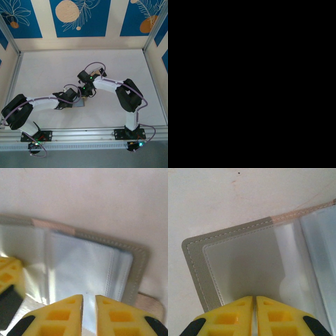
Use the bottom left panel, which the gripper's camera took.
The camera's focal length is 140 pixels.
1. How far forward until the jaws are level with the tan rectangular credit card near (149, 303)? Report lengths in cm. Number only.
1.1
2. How far left or right of the fingertips is the tan rectangular credit card near (149, 303)? Report lengths in cm. Number only. Positive means right.
4.8
3. Find how much the tan rectangular credit card near (149, 303) is above or below the end effector axis, per the wrist camera. Report lengths in cm. Number only. Use signs: + is down.
1.4
